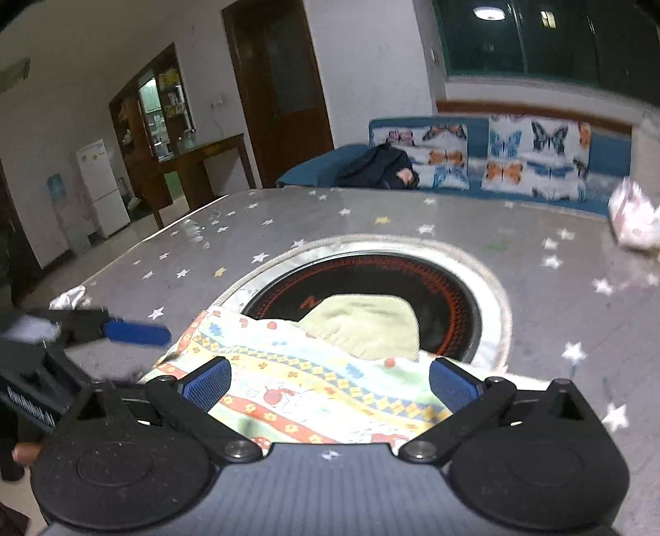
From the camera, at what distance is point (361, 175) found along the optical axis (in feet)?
4.564

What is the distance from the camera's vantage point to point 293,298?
32.9 cm

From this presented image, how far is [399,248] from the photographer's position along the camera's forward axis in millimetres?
373

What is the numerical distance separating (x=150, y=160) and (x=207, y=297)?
452.6 centimetres

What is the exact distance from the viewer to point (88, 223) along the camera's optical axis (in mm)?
3447

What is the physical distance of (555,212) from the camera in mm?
382

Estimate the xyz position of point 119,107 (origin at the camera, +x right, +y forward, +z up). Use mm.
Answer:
(-3216, 3261, 2711)

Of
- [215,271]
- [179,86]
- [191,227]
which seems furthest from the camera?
[179,86]

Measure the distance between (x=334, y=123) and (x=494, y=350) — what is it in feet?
7.212

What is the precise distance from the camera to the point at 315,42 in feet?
5.532

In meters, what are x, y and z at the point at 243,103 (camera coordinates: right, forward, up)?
(-0.770, 2.303, 1.612)

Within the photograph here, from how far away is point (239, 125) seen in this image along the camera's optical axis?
2.471 metres

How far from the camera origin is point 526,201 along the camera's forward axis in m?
1.212

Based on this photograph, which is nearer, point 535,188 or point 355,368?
point 355,368

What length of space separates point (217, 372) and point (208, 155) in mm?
2651

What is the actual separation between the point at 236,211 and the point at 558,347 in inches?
24.91

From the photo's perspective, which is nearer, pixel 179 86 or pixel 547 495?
pixel 547 495

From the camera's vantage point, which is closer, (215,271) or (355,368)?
(355,368)

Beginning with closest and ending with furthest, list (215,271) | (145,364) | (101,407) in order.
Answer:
(101,407)
(145,364)
(215,271)

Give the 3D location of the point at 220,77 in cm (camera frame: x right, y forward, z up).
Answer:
(-102.7, 225.1, 194.0)

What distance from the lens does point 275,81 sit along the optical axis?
228.4 cm

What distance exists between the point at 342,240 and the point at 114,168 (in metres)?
5.012

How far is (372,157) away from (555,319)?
141.2cm
